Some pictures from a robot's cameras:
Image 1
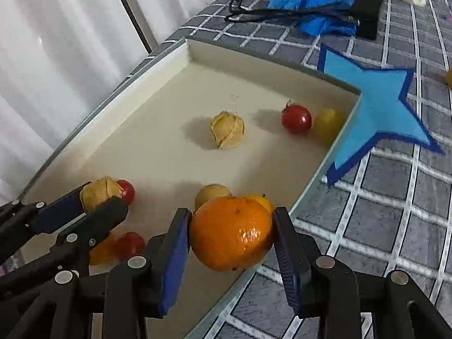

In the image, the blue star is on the right.
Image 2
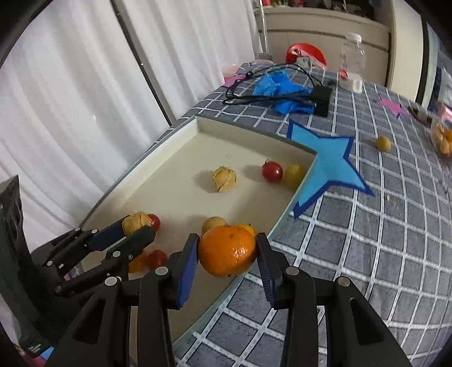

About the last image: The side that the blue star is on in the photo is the right.
